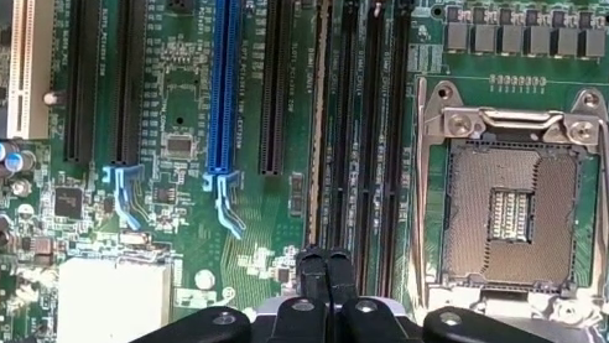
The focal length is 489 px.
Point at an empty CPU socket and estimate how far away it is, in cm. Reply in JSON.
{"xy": [514, 198], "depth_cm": 19.1}
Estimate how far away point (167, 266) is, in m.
0.203
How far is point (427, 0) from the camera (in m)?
0.195
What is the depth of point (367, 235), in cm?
19.5
